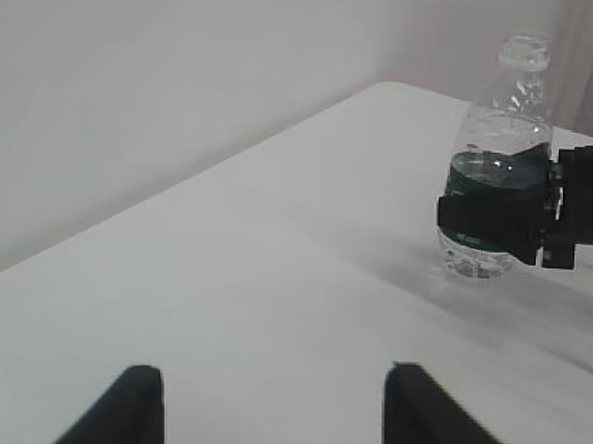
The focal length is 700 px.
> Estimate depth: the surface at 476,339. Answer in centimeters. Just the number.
49.8
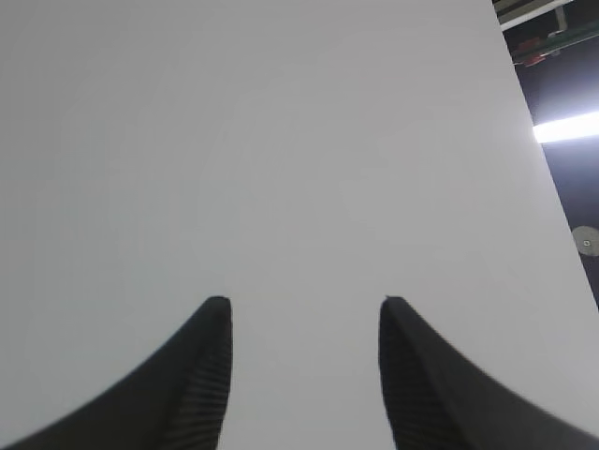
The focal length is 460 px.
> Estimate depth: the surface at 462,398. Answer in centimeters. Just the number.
7.4
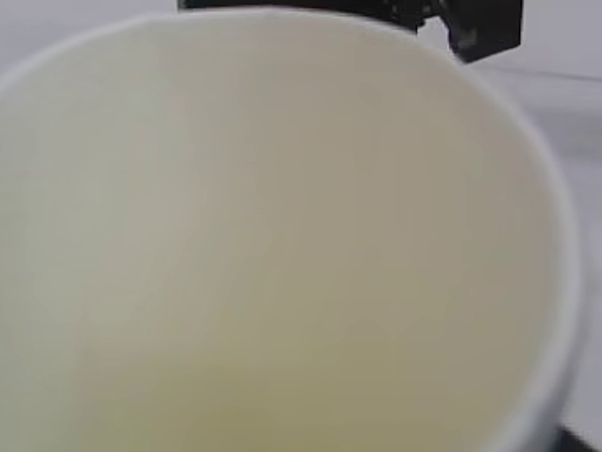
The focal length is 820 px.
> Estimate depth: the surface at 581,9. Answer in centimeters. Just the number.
55.6
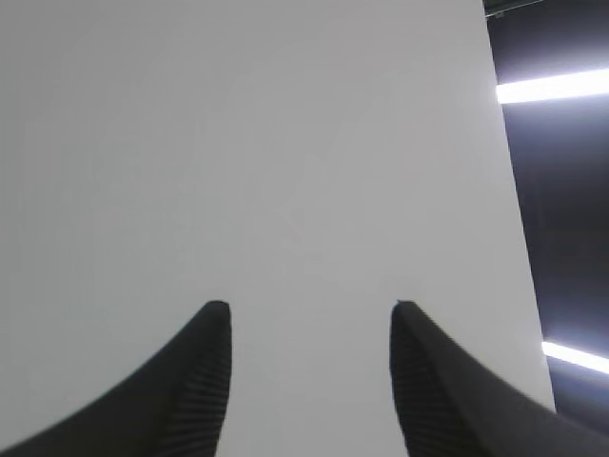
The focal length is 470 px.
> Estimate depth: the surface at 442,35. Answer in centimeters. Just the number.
63.3
